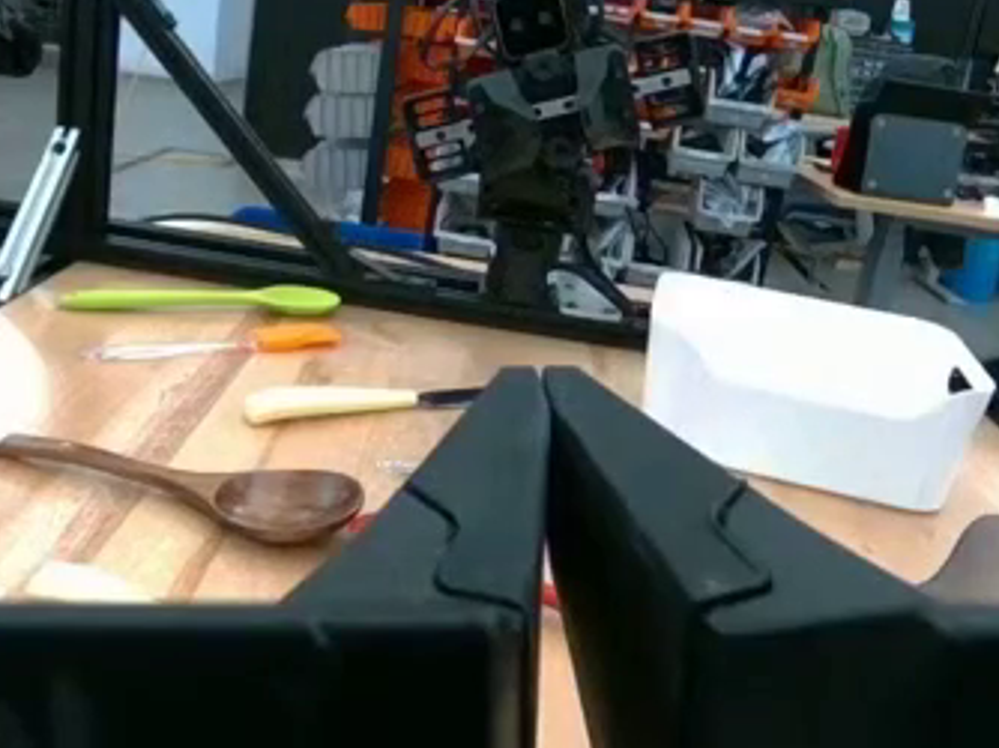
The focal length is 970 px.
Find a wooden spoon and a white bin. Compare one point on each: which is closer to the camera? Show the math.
Wooden spoon: at (273, 504), depth ≈ 44.8 cm
White bin: at (785, 417), depth ≈ 56.7 cm
Comparison: 44.8 < 56.7
Closer: wooden spoon
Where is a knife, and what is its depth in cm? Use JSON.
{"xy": [279, 402], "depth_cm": 57.0}
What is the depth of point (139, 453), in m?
0.51
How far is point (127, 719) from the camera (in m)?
0.04
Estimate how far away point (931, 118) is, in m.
2.21
